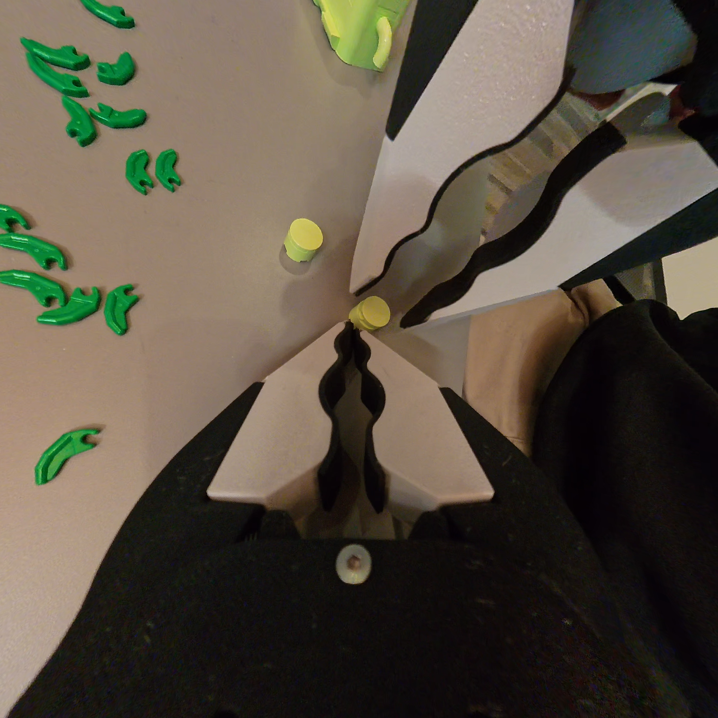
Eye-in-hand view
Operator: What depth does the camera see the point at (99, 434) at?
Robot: About 4.0 in from the camera.
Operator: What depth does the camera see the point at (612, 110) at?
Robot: About 88.4 in from the camera.
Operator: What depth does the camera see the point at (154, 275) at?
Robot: About 4.7 in from the camera.
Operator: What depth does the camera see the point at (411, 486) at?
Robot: About 2.6 in from the camera.
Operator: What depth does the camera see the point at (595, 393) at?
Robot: About 8.2 in from the camera.
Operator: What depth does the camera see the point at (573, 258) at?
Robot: About 3.6 in from the camera.
